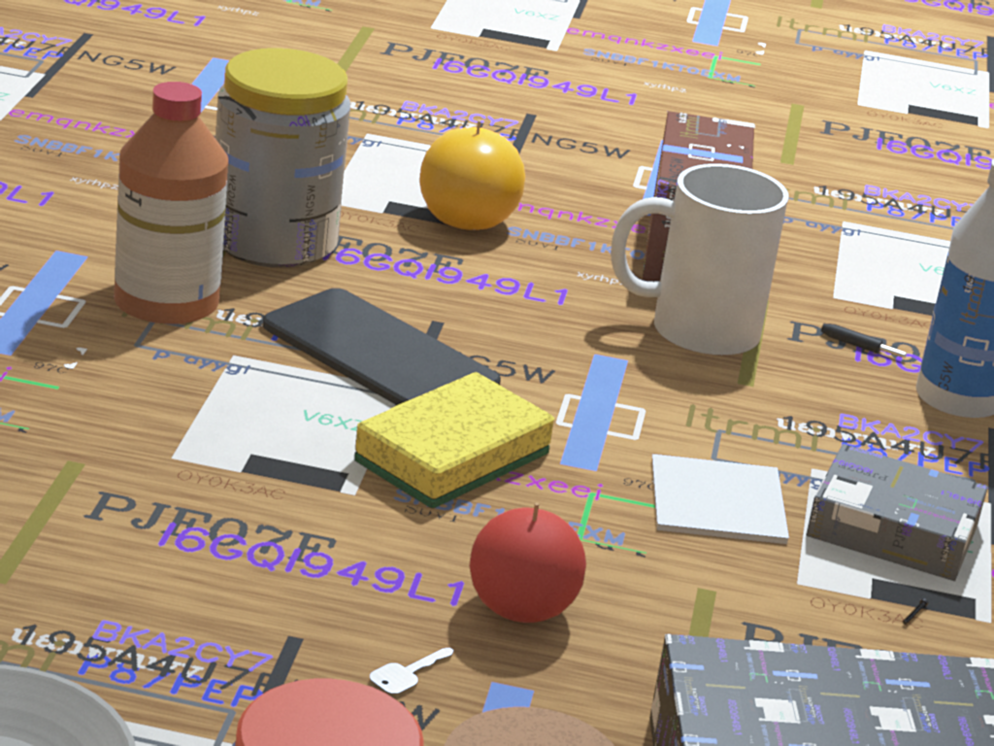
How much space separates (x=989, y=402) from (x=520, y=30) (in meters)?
0.66

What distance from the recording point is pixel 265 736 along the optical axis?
0.97 meters

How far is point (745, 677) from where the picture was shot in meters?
1.13

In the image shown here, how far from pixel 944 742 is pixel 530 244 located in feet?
2.04

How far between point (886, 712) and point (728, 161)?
0.58m

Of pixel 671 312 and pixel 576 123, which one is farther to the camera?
pixel 576 123

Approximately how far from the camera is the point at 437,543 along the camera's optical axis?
1.29 metres

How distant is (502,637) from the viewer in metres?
1.23

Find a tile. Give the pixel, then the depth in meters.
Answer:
[718,499], 1.360 meters

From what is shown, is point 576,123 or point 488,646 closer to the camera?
point 488,646

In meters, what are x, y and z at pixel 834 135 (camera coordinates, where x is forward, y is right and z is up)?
(1.866, 0.270, 0.190)

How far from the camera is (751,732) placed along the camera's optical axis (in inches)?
42.95

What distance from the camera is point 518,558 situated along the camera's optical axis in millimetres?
1206

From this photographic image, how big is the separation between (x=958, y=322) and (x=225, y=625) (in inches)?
20.74

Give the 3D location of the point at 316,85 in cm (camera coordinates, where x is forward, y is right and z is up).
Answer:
(151.1, -11.7, 18.6)

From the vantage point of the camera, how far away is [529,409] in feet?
4.53

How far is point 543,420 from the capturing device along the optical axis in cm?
137.3

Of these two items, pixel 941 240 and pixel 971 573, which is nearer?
pixel 971 573

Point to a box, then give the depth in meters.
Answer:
(897,511), 1.327 meters
